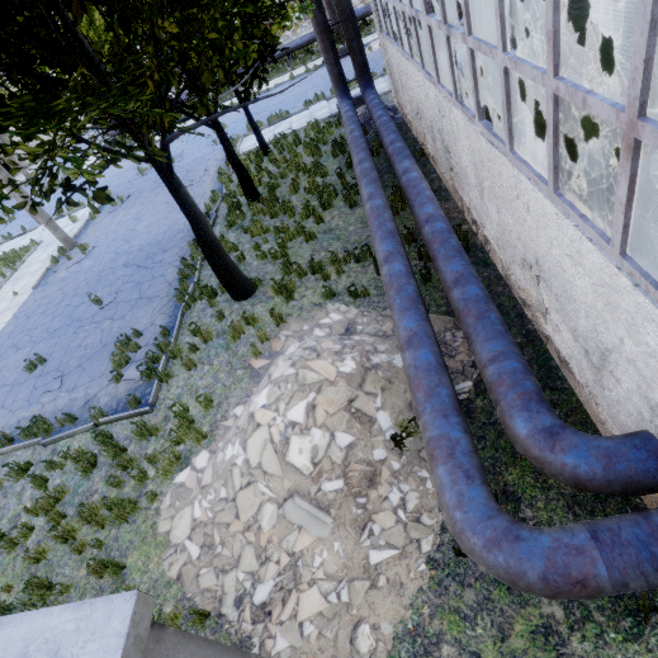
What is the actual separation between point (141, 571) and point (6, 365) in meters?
10.6

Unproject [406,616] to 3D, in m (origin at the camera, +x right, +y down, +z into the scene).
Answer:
(0.90, 3.33, 4.67)

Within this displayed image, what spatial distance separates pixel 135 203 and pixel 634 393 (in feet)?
74.3

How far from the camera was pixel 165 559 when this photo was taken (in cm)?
632

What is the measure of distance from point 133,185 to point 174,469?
2141 cm

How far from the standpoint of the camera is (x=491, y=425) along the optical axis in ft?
19.4

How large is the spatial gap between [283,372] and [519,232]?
14.1 ft

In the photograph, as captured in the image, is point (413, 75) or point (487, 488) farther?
point (413, 75)

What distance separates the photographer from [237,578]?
5698mm

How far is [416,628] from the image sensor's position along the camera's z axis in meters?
4.58

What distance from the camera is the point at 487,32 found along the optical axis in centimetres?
862

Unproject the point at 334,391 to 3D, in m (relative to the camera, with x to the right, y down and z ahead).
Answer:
(0.08, 0.95, 6.23)

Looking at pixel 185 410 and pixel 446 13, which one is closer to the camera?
pixel 446 13

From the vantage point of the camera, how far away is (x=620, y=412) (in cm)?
449

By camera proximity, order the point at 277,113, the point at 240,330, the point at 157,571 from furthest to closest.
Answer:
the point at 277,113, the point at 240,330, the point at 157,571

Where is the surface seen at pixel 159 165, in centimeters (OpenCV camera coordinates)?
(-348, -335, 835)

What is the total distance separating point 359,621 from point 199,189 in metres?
18.2

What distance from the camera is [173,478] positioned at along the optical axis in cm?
742

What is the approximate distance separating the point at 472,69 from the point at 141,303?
10970mm

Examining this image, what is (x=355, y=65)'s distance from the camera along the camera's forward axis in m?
15.3

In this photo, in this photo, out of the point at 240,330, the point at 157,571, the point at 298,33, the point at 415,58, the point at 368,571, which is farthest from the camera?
the point at 298,33

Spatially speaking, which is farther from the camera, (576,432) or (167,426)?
(167,426)

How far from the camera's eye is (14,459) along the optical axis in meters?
9.60
